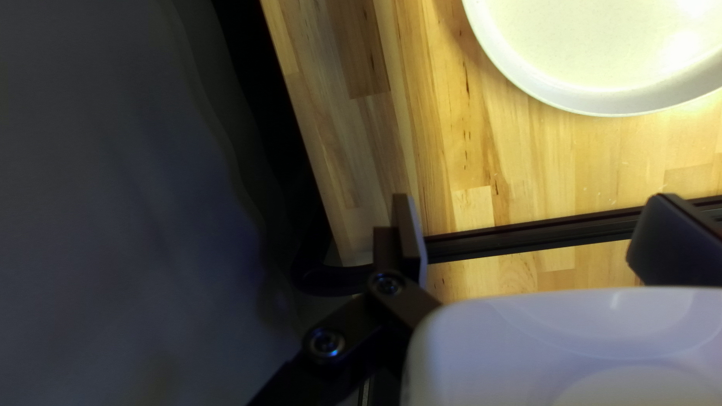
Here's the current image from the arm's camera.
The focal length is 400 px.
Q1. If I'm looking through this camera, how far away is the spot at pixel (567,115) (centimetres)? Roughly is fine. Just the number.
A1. 32

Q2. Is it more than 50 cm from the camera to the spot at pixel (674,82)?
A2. no

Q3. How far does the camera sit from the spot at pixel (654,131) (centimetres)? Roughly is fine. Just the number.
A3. 32

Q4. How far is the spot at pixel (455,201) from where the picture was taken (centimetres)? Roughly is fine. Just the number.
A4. 36

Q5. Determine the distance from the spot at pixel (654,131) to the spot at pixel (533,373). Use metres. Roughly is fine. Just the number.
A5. 0.34

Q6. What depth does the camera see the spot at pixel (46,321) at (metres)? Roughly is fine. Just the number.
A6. 0.23

